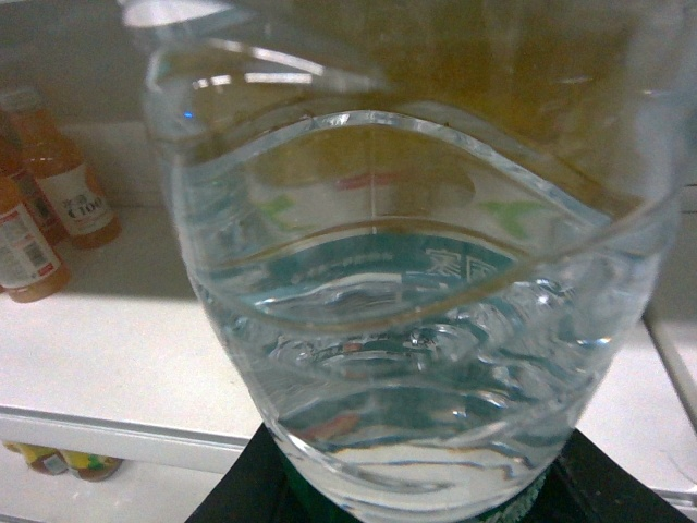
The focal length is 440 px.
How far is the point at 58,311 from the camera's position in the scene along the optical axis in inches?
18.70

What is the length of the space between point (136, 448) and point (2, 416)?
13.7cm

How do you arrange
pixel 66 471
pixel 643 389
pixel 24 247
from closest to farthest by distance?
pixel 643 389
pixel 24 247
pixel 66 471

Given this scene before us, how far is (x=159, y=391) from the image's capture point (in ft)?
1.198

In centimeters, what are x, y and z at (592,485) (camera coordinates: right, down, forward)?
(3.4, 3.1, 6.3)

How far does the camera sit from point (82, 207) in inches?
20.78

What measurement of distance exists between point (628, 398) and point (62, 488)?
2.389 feet

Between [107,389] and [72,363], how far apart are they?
0.062 metres

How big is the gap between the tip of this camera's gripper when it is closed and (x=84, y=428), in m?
0.355

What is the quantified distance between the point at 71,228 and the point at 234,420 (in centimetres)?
37.2

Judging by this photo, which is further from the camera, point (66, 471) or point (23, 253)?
point (66, 471)

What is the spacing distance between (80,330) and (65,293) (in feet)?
0.271

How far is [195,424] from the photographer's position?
335 mm

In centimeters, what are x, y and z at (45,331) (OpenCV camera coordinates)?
(-32.4, 6.3, 44.9)

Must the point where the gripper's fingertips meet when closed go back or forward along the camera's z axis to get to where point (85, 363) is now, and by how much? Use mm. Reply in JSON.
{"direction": "forward", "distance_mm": 303}

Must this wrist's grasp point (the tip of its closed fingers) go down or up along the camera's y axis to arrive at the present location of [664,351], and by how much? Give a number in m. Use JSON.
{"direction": "down", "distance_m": 0.041}

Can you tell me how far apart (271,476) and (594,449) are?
5.1cm

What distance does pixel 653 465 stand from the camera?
0.277 metres

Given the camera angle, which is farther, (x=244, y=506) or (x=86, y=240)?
(x=86, y=240)

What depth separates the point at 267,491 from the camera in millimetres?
64

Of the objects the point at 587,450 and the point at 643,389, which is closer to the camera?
the point at 587,450

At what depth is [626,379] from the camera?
32.7 centimetres

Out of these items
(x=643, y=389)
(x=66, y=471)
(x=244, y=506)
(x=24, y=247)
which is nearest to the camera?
(x=244, y=506)

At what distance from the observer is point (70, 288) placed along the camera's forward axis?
505 millimetres

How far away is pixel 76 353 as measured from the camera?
41.7 centimetres

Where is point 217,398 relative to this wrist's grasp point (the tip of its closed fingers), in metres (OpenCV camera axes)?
(-0.122, 0.081, 0.251)

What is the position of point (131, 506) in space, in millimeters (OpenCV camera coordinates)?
(-310, 324, 592)
